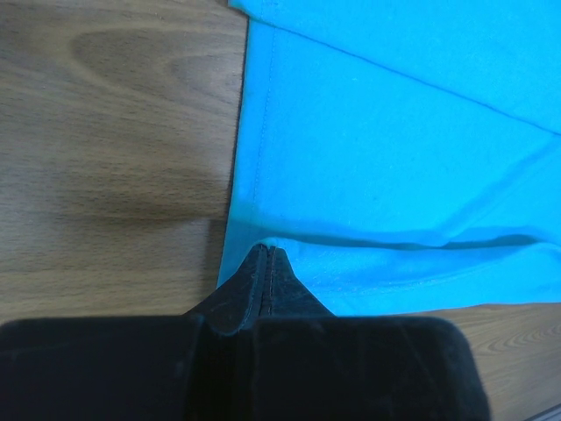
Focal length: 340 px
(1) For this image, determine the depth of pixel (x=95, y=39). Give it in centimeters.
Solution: ~12.2 cm
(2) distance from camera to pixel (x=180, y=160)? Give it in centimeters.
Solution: ~15.1 cm
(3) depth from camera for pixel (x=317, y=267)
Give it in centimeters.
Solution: ~21.0 cm
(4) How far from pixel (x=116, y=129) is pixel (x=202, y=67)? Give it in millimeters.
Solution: ~43 mm
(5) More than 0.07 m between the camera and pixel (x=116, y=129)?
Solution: yes
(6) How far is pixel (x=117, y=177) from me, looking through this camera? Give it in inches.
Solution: ~5.6 in
